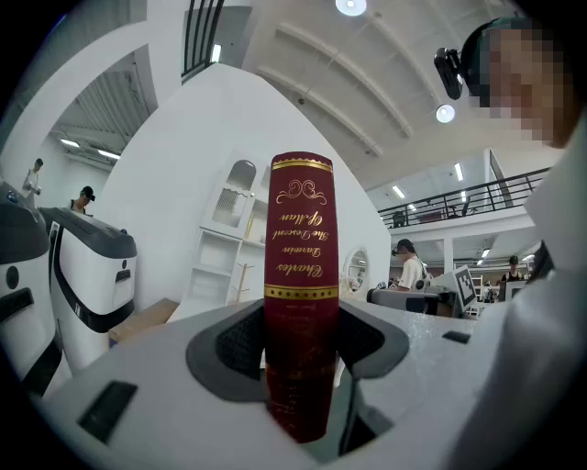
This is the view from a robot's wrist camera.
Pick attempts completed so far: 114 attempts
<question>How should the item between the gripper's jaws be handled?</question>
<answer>Grip it firmly but gently across its covers so that it doesn't slip or get dented.</answer>
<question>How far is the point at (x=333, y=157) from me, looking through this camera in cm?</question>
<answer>186.4 cm.</answer>
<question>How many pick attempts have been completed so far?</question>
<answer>So far, 114 pick attempts have been completed.</answer>
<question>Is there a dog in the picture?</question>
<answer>No, there is no dog in view.</answer>
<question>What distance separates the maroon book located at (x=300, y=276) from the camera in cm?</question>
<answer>8.6 cm.</answer>
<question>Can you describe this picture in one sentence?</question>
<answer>A gripper holds a dark red book with gold lettering in a bright, white-walled workspace, with several people and pieces of equipment around.</answer>
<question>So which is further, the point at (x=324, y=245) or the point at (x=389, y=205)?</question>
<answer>The point at (x=389, y=205).</answer>
